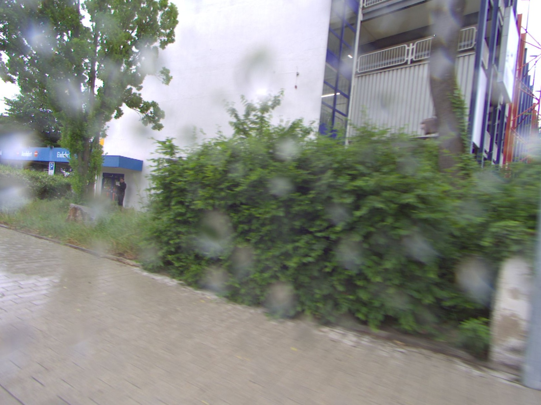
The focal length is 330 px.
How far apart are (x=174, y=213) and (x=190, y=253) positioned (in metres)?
0.71

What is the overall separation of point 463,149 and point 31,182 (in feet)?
56.2

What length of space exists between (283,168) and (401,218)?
1610 mm

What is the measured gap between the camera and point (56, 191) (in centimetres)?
1585

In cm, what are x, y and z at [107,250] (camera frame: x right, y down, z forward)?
(-342, 97, 680)

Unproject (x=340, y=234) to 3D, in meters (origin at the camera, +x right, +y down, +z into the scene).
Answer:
(0.86, 0.38, 4.17)

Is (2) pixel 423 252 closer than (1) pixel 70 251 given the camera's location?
Yes

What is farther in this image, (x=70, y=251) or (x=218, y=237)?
(x=70, y=251)

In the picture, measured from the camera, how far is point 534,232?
352 centimetres

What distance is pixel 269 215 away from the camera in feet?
14.9

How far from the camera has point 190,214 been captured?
17.6 feet

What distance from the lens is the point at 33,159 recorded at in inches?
1008

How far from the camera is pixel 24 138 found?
30.4 metres

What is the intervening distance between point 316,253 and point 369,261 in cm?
64

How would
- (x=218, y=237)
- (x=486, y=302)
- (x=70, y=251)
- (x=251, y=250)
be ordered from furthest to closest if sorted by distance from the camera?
(x=70, y=251) > (x=218, y=237) > (x=251, y=250) > (x=486, y=302)

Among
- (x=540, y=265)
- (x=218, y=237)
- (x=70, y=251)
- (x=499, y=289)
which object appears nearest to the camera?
(x=540, y=265)

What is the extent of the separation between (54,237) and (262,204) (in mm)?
5974

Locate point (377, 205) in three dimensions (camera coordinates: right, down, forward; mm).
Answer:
(1193, 37, 3805)

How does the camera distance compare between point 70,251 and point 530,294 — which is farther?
point 70,251

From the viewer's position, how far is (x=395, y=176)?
4.31m

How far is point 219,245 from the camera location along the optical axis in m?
4.99

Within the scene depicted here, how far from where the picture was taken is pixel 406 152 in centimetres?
449

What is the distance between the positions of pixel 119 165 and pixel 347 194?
50.6 feet
